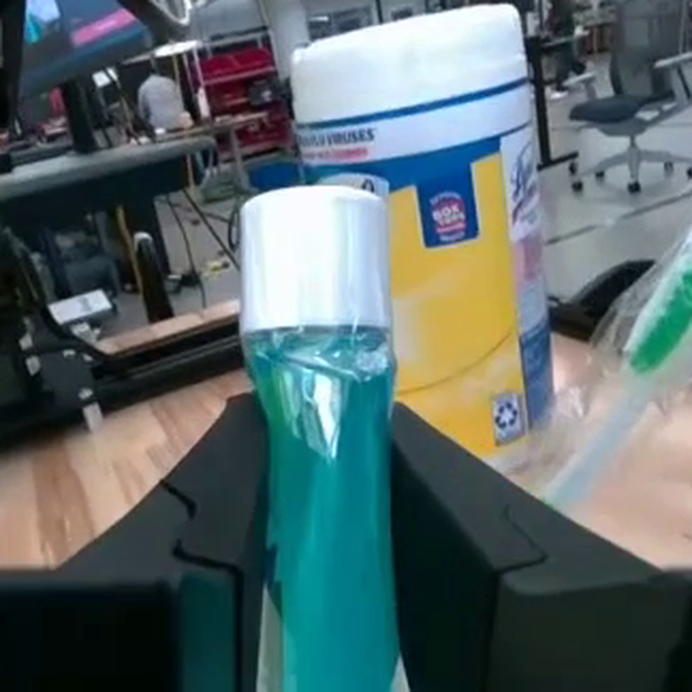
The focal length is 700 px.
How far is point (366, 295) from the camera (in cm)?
9.5
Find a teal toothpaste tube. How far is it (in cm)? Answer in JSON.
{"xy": [321, 415], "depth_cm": 8.9}
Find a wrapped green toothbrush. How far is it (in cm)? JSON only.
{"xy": [682, 321], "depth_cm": 10.5}
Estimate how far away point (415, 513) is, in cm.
8.0
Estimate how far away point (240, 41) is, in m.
5.402
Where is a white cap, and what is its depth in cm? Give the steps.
Location: (315, 261)
Endpoints: (240, 263), (387, 263)
Apparent size = 387 - 240 = 147 px
True size ≈ 2.1 cm
Depth = focal length · true size / apparent size = 700 · 2.1 / 147 = 10.0 cm
